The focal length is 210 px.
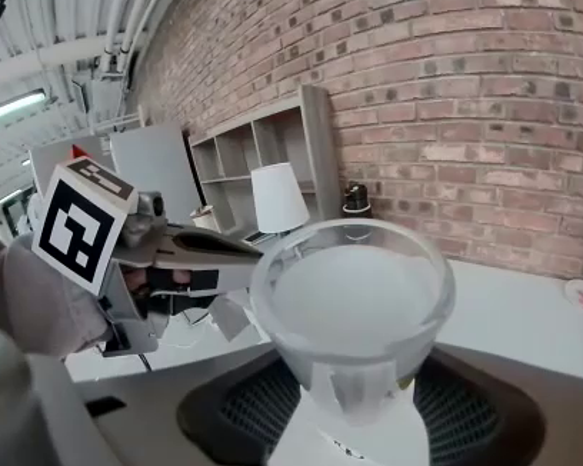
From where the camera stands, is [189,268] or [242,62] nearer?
[189,268]

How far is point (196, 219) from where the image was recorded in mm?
1041

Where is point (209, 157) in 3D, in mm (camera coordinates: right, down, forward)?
(-480, -421, 1241)

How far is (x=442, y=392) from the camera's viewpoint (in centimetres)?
5.2

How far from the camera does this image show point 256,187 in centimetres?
60.8

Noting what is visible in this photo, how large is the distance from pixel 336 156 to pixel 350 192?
0.586ft

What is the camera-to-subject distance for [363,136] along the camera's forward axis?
2.057 feet

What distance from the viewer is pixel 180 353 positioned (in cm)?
143.4

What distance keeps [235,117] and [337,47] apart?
66.3 centimetres

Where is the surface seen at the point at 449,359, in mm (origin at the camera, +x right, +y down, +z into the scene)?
(51, 44, 54)

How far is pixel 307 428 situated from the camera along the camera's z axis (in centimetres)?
30.6

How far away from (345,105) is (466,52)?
38.6 cm

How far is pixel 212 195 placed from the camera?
130.6 centimetres

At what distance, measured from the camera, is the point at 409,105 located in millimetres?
482

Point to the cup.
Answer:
(350, 296)

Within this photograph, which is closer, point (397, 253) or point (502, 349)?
point (397, 253)

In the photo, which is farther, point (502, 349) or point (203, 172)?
point (203, 172)

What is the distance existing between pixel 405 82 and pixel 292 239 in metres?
0.637
